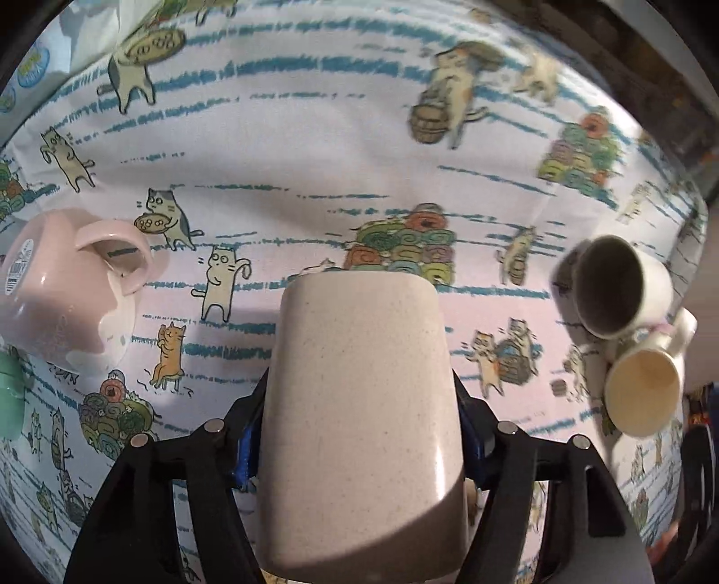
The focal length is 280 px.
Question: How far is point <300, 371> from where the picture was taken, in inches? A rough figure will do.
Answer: 3

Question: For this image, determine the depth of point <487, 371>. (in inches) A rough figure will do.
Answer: 6

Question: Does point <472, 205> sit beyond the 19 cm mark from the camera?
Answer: no

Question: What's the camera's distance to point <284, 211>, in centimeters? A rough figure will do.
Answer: 14

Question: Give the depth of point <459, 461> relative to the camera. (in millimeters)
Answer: 69

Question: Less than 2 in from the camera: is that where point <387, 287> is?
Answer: no

